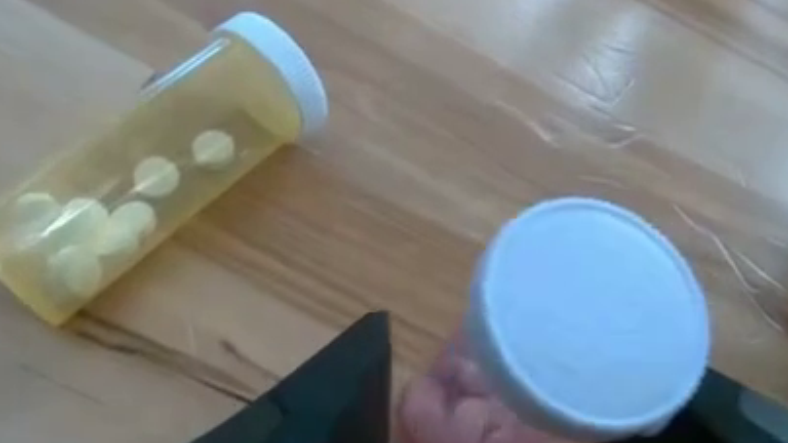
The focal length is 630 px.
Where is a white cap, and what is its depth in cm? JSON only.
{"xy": [586, 326], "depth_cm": 6.3}
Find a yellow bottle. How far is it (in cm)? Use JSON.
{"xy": [75, 225], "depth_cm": 10.8}
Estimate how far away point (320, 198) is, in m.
0.136
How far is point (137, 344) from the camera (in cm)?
11.3
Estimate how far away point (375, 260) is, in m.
0.132
